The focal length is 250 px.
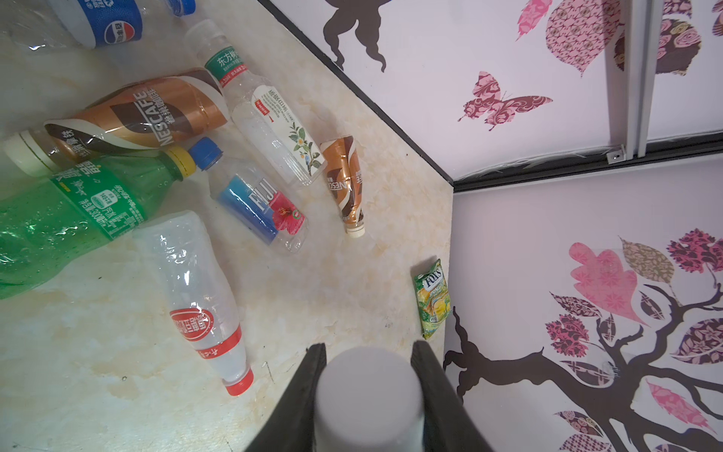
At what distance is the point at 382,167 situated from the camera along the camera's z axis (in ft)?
1.852

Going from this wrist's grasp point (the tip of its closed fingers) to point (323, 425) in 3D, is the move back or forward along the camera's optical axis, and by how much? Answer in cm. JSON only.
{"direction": "back", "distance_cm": 2.8}

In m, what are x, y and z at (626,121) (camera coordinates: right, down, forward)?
(0.511, -0.170, 0.493)

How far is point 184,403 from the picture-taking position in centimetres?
27.6

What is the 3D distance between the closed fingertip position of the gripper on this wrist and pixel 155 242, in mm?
228

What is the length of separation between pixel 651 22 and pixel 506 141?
35.1cm

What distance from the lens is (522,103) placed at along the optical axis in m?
0.555

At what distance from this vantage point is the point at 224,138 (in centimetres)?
32.8

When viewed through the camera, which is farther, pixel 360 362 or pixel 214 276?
pixel 214 276

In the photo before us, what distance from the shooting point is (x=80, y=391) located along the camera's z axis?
224mm

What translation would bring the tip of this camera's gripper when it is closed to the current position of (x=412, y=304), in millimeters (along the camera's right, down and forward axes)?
(113, 150, 512)

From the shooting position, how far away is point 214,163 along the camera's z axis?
11.09 inches

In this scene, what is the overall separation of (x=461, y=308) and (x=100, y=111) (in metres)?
0.832

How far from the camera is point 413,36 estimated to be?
45.4 centimetres

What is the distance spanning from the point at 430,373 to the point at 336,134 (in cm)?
44.4

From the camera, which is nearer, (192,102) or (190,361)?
(192,102)

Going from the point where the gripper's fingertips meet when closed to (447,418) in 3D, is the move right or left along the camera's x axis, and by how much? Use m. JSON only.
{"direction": "right", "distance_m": 0.020}

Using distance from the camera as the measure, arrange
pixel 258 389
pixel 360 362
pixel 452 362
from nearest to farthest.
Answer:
pixel 360 362, pixel 258 389, pixel 452 362

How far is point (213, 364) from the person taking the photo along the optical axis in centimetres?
27.0

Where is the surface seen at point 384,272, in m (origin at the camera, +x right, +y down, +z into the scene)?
(0.041, 0.115, 0.540)

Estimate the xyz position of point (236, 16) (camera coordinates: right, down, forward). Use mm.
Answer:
(-181, -259, 352)

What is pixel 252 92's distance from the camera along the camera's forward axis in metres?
0.298

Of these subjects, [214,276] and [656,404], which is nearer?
[214,276]

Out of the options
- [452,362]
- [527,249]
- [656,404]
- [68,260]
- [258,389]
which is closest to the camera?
[68,260]

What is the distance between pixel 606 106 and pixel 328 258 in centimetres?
63.1

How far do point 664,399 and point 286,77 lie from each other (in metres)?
0.870

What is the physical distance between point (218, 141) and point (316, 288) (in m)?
0.243
